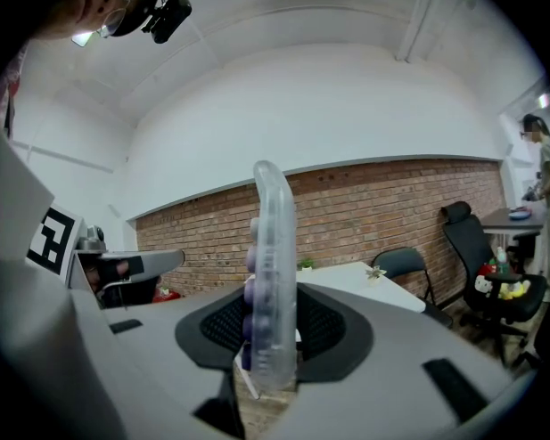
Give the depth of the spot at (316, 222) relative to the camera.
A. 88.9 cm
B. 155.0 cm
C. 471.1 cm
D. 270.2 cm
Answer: A. 88.9 cm
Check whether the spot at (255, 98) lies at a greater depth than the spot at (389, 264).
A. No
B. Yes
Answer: B. Yes
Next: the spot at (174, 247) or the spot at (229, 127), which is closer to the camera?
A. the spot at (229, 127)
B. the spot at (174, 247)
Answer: A. the spot at (229, 127)
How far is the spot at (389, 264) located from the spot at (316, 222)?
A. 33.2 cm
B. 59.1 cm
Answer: B. 59.1 cm
